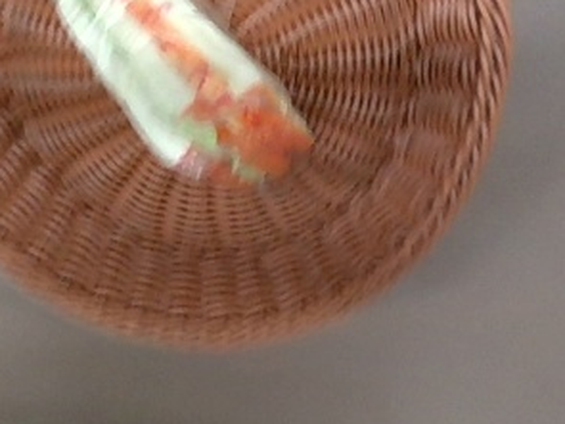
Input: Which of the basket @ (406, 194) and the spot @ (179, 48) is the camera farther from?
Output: the basket
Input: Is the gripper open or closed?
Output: No gripper is visible
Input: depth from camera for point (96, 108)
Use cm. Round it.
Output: 40 centimeters
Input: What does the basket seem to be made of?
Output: Woven wicker or a similar material
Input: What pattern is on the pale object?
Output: It has blurry orange-red and green patches on a pale green background.
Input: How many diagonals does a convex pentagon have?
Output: A convex pentagon has five diagonals.
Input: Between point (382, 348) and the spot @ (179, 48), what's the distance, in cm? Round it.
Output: 24 centimeters
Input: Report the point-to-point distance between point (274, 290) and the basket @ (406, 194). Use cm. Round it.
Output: 9 centimeters
